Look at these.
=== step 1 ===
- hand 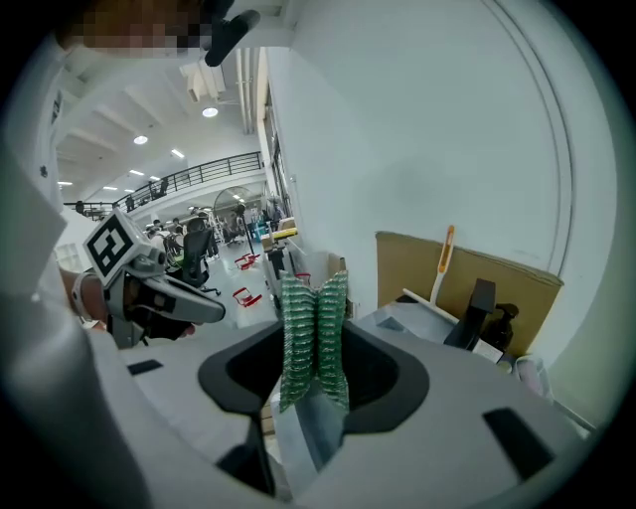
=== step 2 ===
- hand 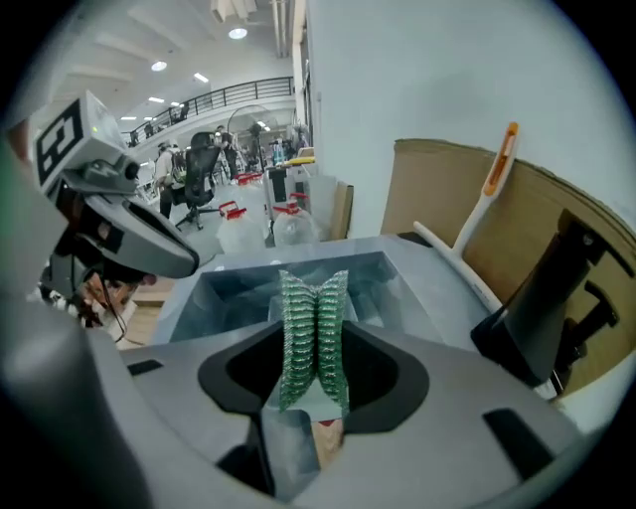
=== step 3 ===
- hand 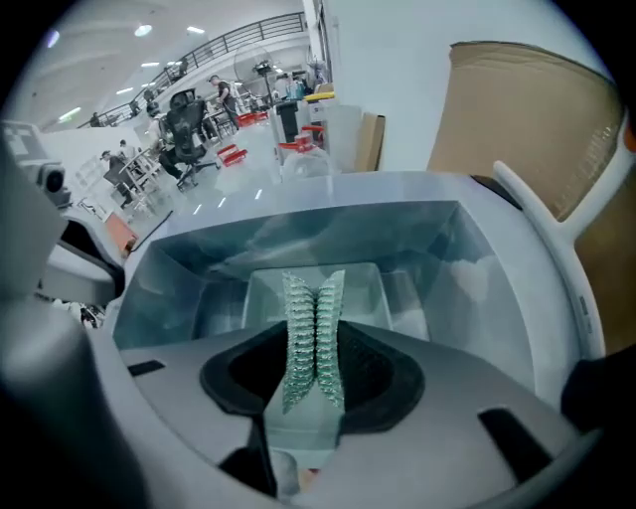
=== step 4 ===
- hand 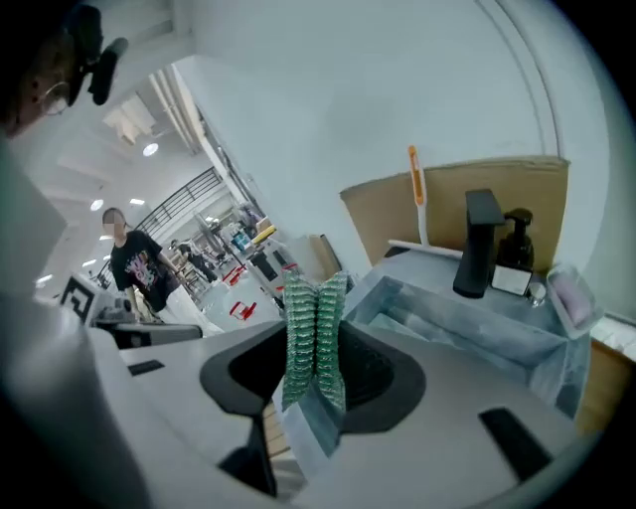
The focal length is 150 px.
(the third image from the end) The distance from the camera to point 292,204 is 73.6 cm.
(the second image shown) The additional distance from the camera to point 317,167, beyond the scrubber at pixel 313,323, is 152.8 cm.
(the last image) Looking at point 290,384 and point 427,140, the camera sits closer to point 290,384.
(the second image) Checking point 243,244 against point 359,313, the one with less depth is point 359,313.
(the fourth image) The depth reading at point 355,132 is 34.9 cm.
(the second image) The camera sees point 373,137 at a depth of 48.3 cm.
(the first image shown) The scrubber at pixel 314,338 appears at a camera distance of 8.8 cm.
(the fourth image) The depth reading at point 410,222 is 36.3 cm.
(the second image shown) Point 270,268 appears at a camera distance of 24.9 cm.
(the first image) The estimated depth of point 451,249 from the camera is 32.0 cm.
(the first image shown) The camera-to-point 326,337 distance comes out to 8.6 cm.
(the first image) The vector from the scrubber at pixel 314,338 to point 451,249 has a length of 43.1 cm.
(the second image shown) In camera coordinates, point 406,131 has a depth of 31.1 cm.
